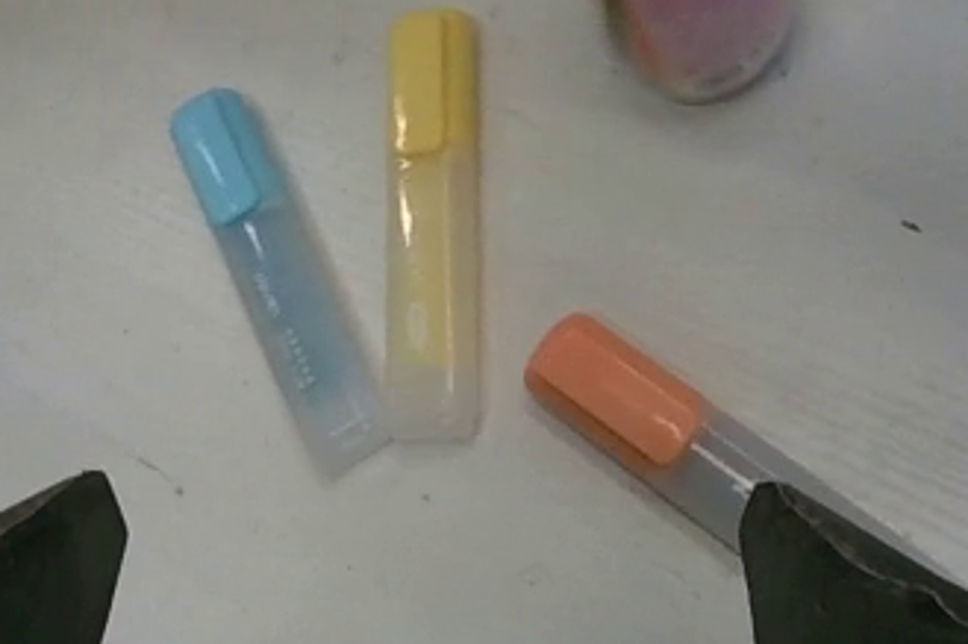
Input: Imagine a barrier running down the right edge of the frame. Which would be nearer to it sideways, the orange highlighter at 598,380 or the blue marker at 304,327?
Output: The orange highlighter
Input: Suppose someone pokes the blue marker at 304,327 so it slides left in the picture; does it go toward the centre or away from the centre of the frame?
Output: Away from the centre
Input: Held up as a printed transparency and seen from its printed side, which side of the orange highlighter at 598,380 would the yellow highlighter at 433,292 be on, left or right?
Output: Left
